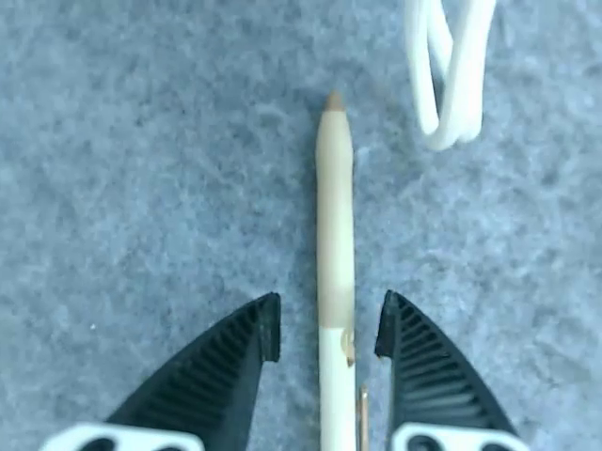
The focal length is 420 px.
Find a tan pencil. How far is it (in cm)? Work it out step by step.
Pixel: (334, 226)
Endpoints: (317, 272), (354, 271)
Span in the image = √((354 − 317)² + (272 − 271)²) = 37 px
Physical span ≈ 1.1 cm
Depth = focal length × physical span ÷ span in the image = 420 × 1.1 ÷ 37 = 12.5 cm
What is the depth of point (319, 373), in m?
0.128
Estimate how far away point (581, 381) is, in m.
0.131
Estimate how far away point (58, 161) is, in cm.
13.3
